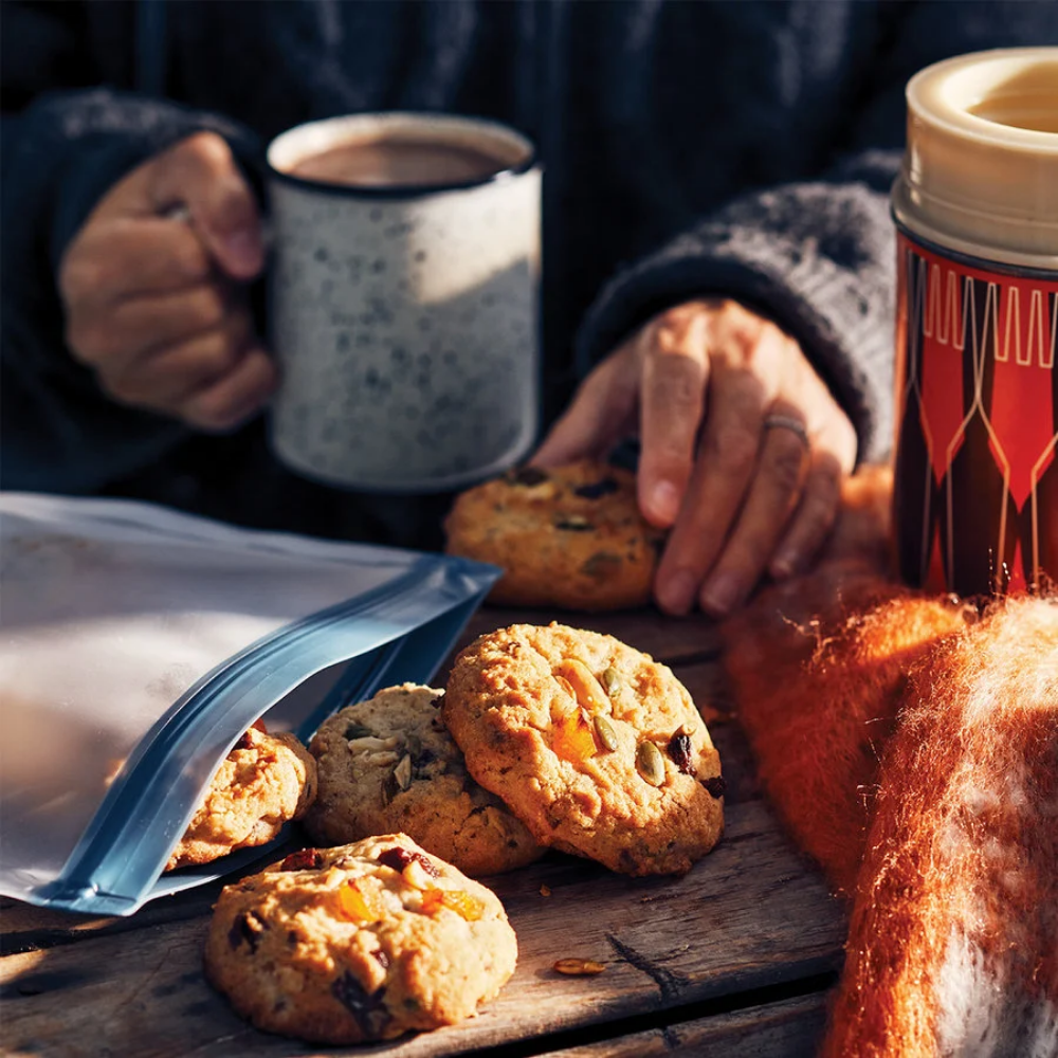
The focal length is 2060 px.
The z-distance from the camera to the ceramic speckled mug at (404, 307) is 0.66 meters.
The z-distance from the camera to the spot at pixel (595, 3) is 0.84 meters.
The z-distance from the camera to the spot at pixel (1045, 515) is 0.54 meters.
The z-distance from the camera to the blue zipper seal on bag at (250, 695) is 0.50 meters.
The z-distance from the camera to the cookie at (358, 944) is 0.44 meters.
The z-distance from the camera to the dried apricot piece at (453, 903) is 0.46 meters.
